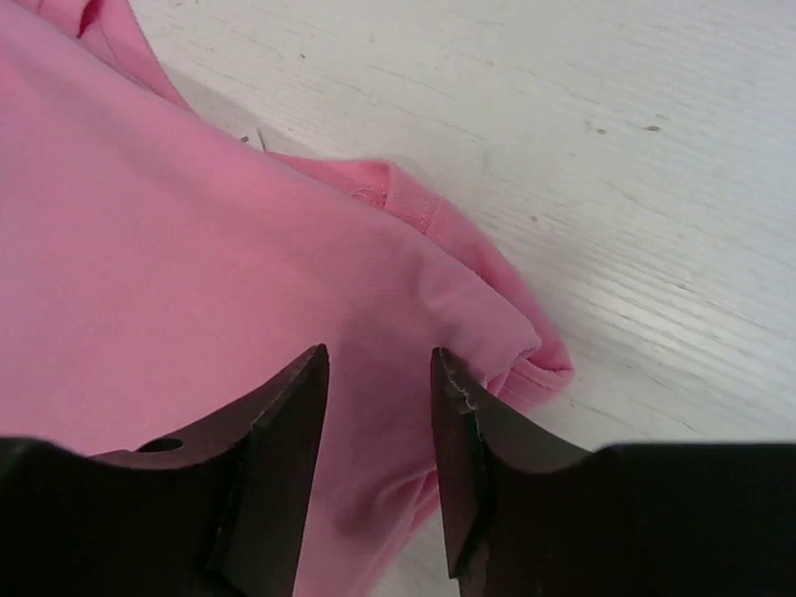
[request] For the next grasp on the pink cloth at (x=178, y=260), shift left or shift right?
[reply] left
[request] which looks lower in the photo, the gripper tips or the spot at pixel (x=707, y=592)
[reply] the spot at pixel (x=707, y=592)
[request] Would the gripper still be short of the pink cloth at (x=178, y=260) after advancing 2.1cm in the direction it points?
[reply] yes
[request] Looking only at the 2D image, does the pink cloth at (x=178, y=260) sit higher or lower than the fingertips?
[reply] higher
